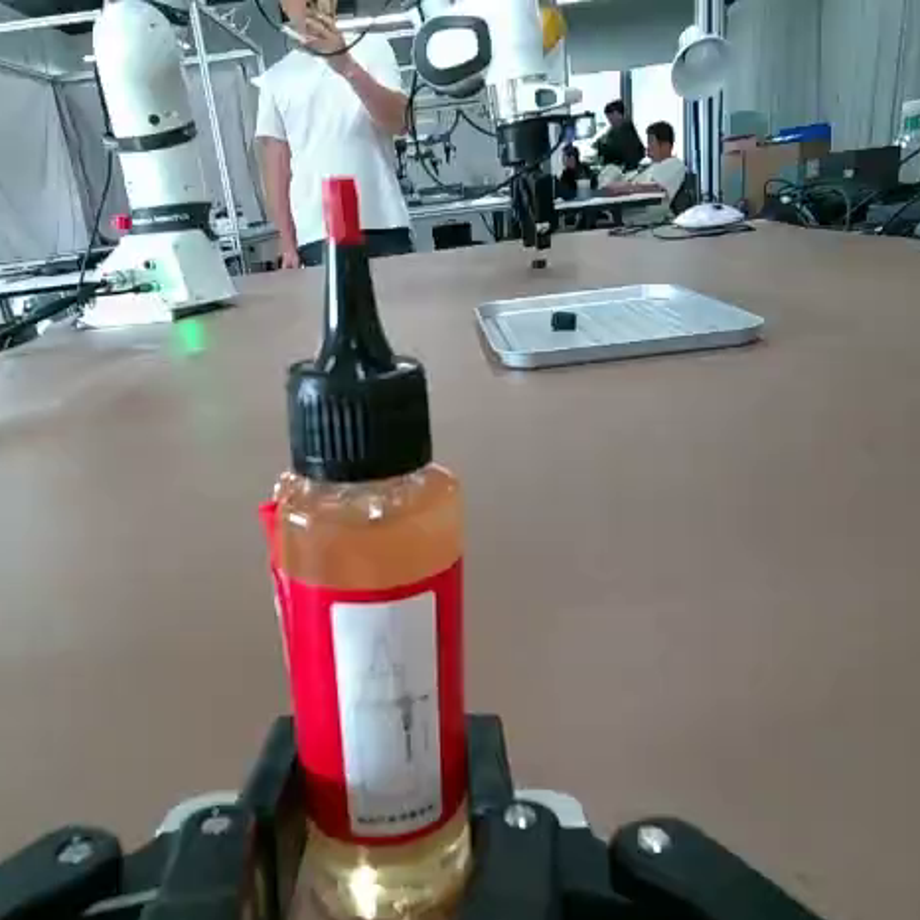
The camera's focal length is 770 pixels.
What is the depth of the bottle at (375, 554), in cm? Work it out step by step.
True size: about 2.9 cm
Edges: (274, 557), (461, 553)
Size in the image = sqrt((461 - 274)^2 + (557 - 553)^2) = 187 px
Depth = focal length * true size / size in the image = 770 * 2.9 / 187 = 11.9 cm
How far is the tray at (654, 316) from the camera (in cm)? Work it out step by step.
True size: about 20.0 cm
Edges: (487, 337), (738, 309)
Size in the image = sqrt((738 - 487)^2 + (337 - 309)^2) = 253 px
Depth = focal length * true size / size in the image = 770 * 20.0 / 253 = 60.9 cm
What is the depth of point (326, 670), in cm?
11.9
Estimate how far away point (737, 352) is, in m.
0.52
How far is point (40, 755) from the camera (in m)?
0.20
